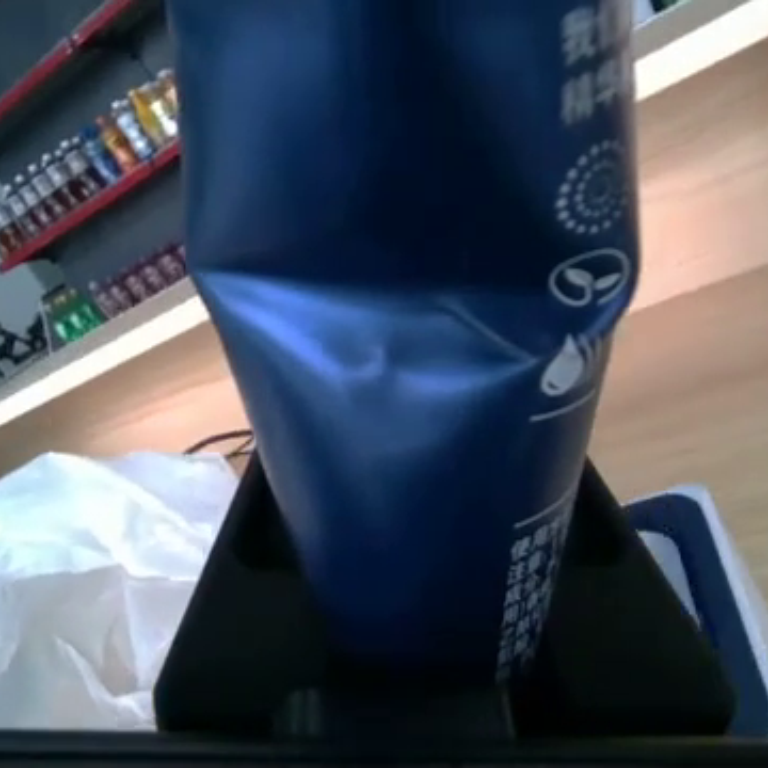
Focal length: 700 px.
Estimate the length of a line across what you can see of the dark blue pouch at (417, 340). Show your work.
Real span ≈ 3.0 cm
Edges: (222, 340), (606, 340)
Apparent span = 606 - 222 = 384 px
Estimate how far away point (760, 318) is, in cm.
43.5
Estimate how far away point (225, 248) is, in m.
0.05
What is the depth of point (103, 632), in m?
0.38
